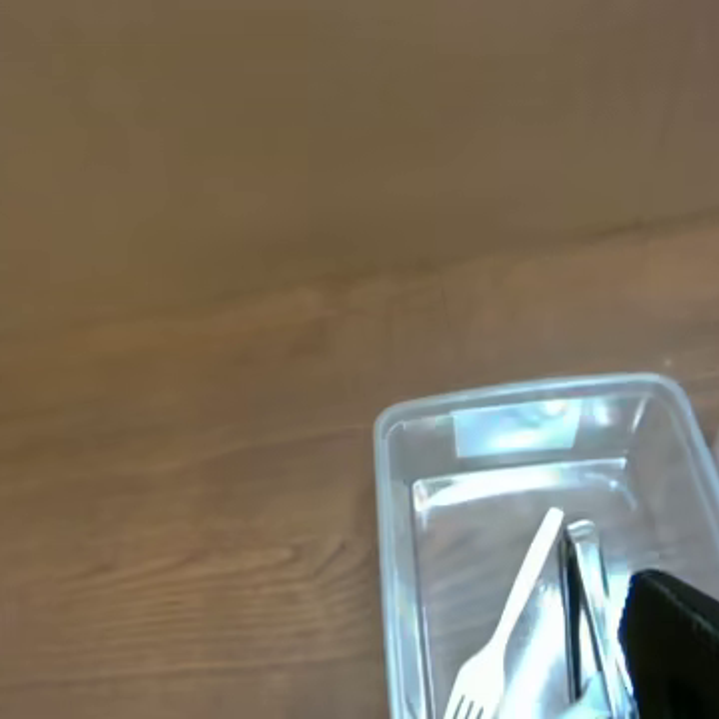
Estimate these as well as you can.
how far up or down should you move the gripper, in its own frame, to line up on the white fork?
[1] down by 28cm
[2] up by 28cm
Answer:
[1]
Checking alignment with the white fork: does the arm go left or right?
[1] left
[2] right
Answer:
[2]
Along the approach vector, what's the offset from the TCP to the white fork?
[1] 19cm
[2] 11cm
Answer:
[1]
